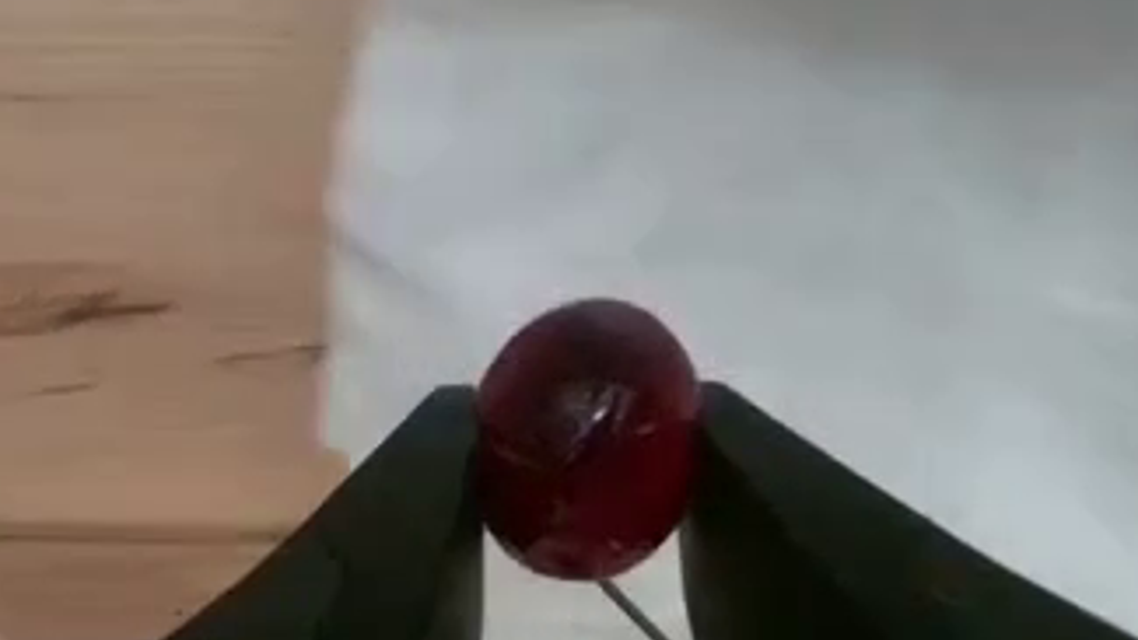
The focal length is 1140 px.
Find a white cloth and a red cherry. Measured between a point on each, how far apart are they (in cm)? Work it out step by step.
White cloth: at (978, 40), depth ≈ 11.5 cm
Red cherry: at (590, 396), depth ≈ 9.0 cm
Difference in the image plane ≈ 5.3 cm
Depth difference = 11.5 − 9.0 = 2.5 cm
Total distance = √(difference in the image plane² + depth difference²) = √(5.3² + 2.5²) = 5.9 cm
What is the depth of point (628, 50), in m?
0.12
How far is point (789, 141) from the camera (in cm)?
12.4
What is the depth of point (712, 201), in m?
0.13
